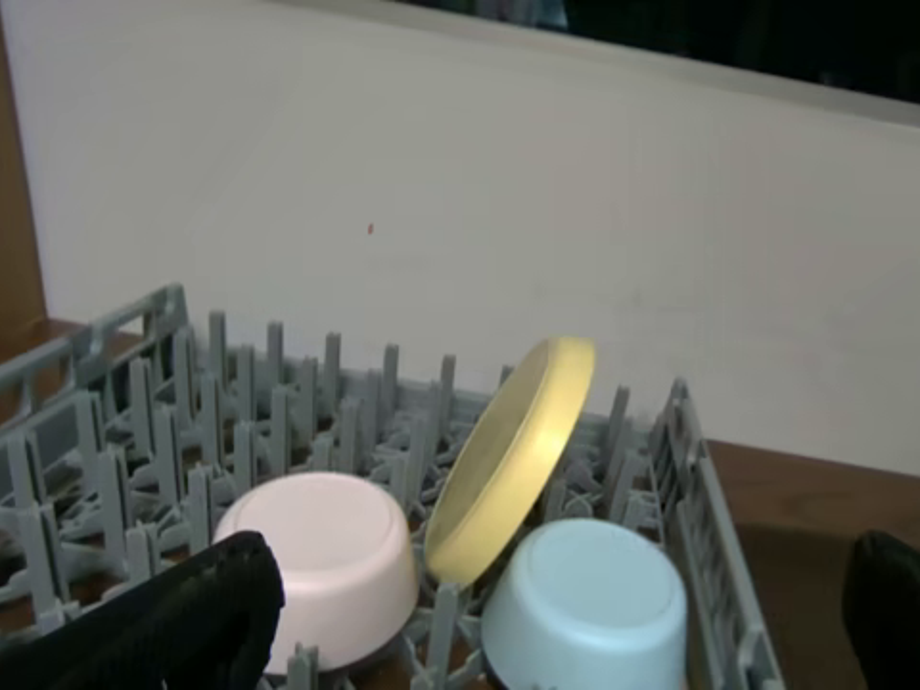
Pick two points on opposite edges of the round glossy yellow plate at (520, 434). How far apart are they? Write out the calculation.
True span ≈ 16.0 cm
Edge pixels: (439, 579), (577, 338)
Span in pixels = √((577 - 439)² + (579 - 338)²) = 278 px
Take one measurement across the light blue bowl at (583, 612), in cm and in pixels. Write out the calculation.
True span ≈ 10.6 cm
Edge pixels: (487, 604), (685, 604)
Span in pixels = 685 - 487 = 198 px
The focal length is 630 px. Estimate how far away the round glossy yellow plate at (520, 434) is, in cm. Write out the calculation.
Depth = focal length · true span / span in pixels = 630 · 16.0 / 278 = 36.3 cm
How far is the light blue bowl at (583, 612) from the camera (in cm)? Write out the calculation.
Depth = focal length · true span / span in pixels = 630 · 10.6 / 198 = 33.7 cm
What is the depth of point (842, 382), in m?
0.664
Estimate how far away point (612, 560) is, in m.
0.351
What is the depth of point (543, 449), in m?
0.325
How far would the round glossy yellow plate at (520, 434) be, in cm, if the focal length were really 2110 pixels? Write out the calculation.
Depth = focal length · true span / span in pixels = 2110 · 16.0 / 278 = 121.4 cm
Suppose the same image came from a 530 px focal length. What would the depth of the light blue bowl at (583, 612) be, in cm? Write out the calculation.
Depth = focal length · true span / span in pixels = 530 · 10.6 / 198 = 28.4 cm
